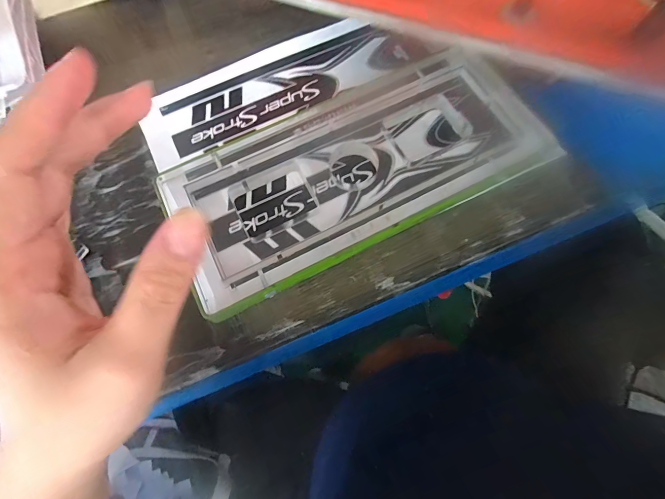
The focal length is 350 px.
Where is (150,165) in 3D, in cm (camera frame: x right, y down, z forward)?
(-16.8, -7.8, 32.4)

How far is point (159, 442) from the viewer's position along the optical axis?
741 mm

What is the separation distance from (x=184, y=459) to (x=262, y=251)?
0.700 m

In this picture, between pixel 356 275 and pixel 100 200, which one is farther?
pixel 100 200

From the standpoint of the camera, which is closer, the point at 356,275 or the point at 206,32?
the point at 356,275

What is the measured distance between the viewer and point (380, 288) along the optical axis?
0.903ft

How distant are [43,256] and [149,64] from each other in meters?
0.331

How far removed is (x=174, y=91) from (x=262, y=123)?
0.096 m

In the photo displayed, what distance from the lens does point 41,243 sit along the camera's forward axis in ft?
0.410

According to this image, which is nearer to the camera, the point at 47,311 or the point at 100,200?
the point at 47,311

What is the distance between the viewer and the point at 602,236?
1.657 feet

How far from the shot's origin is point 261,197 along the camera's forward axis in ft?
1.012

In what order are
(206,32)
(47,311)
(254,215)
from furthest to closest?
1. (206,32)
2. (254,215)
3. (47,311)

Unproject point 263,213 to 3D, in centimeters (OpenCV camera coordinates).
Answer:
(-5.9, -3.1, 30.2)

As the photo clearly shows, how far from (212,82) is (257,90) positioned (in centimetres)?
4.8

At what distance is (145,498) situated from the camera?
23.68 inches

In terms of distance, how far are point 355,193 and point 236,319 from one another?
138mm

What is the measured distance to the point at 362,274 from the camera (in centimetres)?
28.0

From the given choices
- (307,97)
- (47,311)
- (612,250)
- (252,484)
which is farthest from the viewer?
(252,484)

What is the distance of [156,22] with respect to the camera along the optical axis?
1.289ft

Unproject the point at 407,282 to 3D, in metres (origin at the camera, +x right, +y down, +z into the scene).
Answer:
(0.059, 0.026, 0.276)

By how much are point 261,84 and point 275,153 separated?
95 millimetres

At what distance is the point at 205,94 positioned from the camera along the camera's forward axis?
349 millimetres
